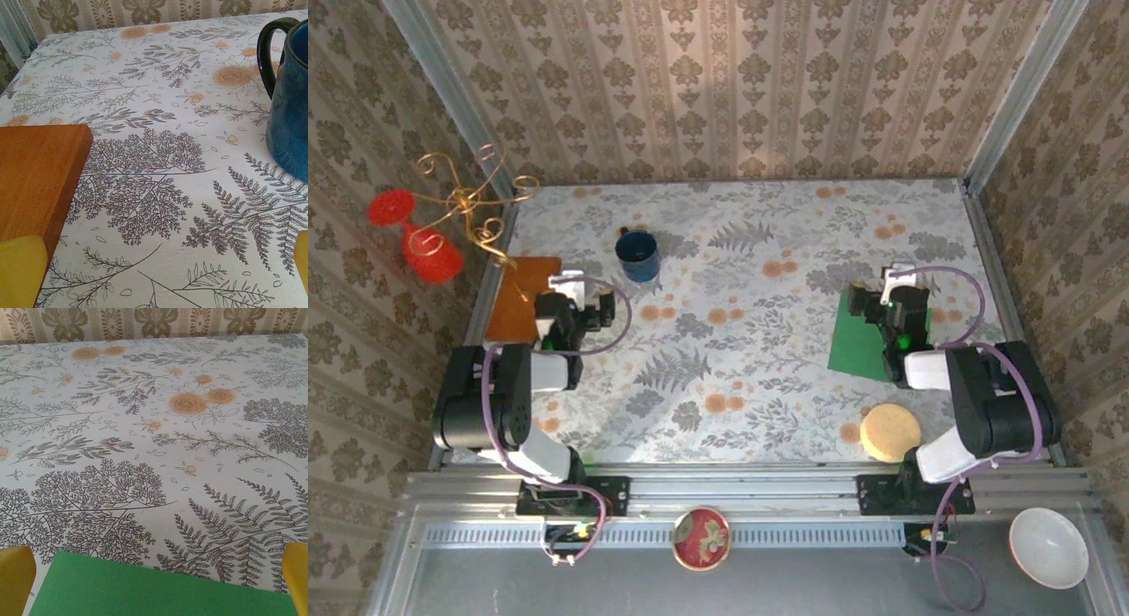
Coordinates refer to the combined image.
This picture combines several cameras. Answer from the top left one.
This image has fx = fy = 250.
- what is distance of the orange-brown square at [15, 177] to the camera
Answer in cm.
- 19.8 cm
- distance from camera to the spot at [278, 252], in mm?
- 147 mm
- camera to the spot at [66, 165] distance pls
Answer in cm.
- 19.9 cm
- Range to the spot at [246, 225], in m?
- 0.161 m
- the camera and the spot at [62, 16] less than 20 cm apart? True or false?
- false
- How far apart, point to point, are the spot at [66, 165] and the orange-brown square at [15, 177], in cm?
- 4.0 cm
